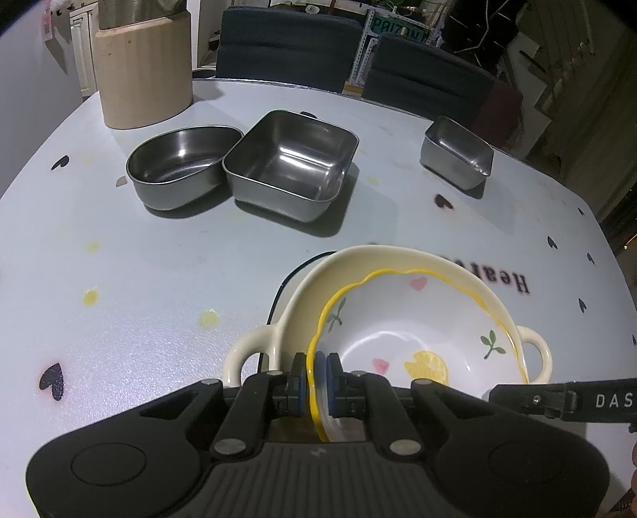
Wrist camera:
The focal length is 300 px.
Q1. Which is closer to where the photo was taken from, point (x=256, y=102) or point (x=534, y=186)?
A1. point (x=256, y=102)

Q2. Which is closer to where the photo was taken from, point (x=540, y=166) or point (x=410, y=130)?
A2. point (x=410, y=130)

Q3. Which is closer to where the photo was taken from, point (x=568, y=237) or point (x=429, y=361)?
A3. point (x=429, y=361)

